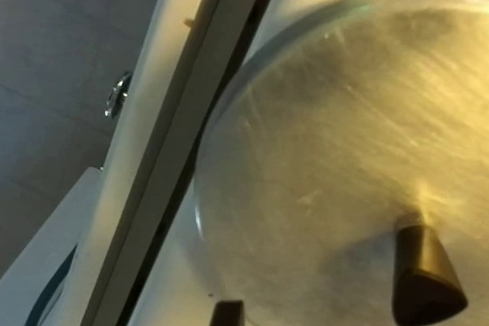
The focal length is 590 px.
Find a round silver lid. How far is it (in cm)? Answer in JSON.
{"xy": [438, 108], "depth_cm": 17.4}
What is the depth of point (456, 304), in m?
0.172
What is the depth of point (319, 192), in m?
0.195
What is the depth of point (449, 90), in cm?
17.1
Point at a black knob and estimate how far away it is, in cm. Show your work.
Pixel: (431, 300)
Opposite edges: (394, 286), (449, 262)
Span in pixels = √((449 − 394)² + (286 − 262)²) = 60 px
True span ≈ 1.9 cm
Distance from the camera = focal length × true span ÷ span in pixels = 590 × 1.9 ÷ 60 = 18.7 cm
